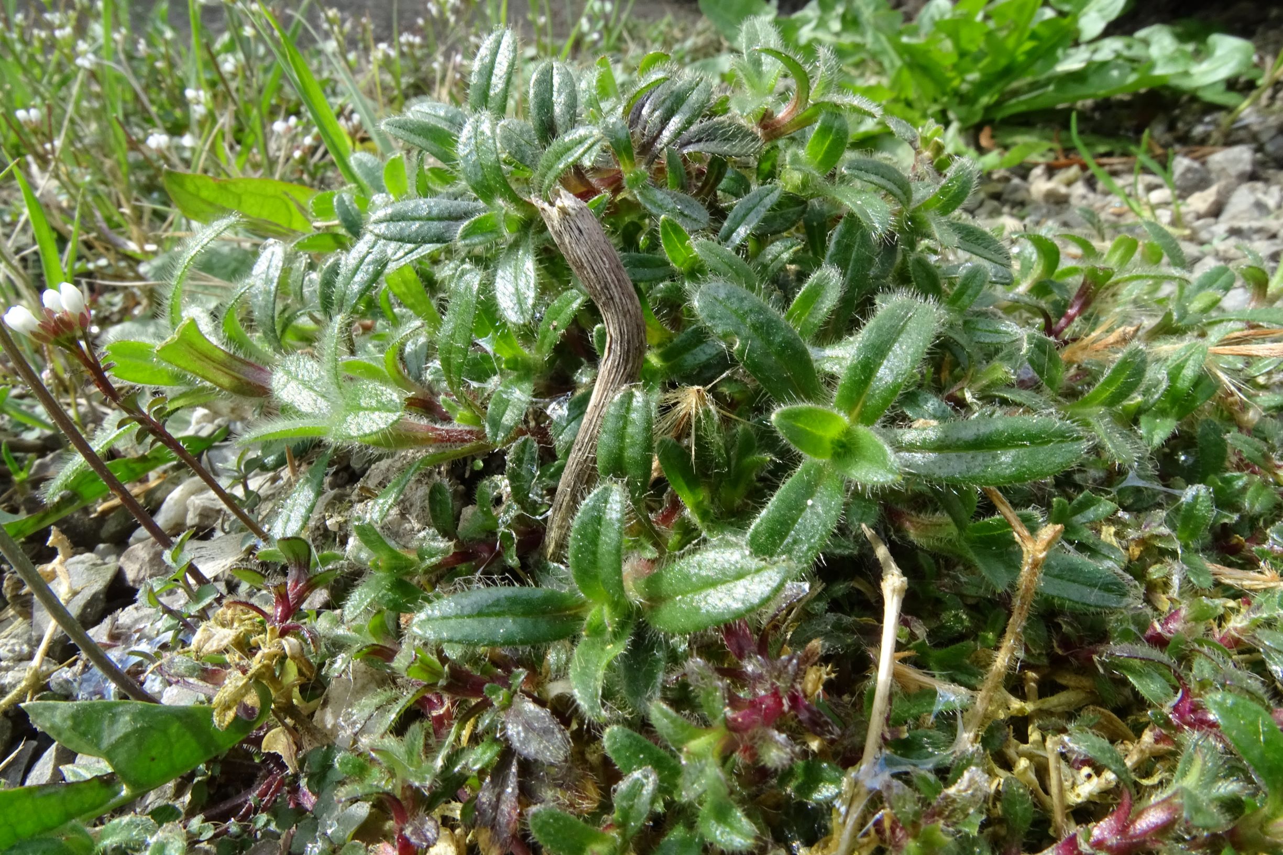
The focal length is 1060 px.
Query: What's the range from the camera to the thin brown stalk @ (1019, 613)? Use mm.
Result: 102 mm
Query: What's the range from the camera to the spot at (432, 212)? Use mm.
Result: 117 mm
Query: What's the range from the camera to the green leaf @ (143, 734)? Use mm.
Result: 106 mm
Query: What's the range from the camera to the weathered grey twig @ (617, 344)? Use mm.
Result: 106 mm
